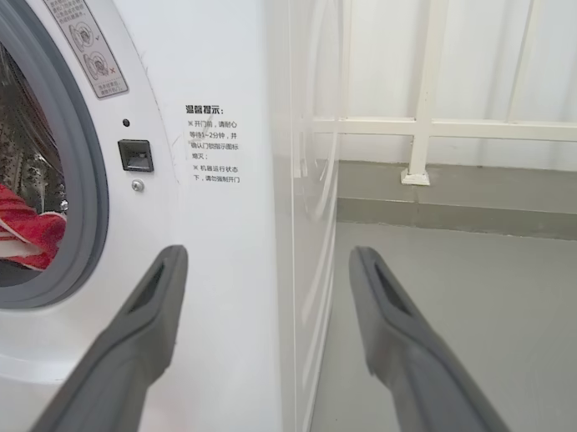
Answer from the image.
Which lies at a shorter distance from the camera: point (285, 33) or the white railing at (432, 57)?
Point (285, 33)
From the camera's point of view, how much farther is point (291, 172) than point (174, 71) in centimeters? Round it.
6 centimetres
Let me know the depth of point (511, 295). Give it in centimeters. Round it.
82 centimetres
What depth does the camera see point (79, 233) at in centimeters? Round it.
29 centimetres
